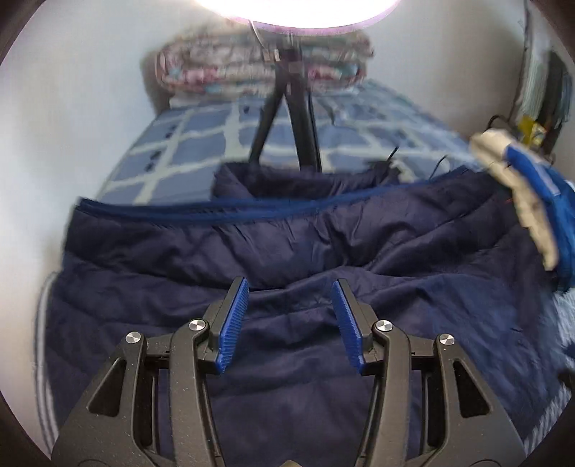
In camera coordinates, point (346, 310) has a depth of 83 millimeters.
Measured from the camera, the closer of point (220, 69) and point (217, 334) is point (217, 334).
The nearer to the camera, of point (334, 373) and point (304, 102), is point (334, 373).
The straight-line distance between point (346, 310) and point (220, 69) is 773 millimeters.
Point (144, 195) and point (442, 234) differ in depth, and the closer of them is point (442, 234).
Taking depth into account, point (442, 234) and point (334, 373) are 167 millimeters apart.
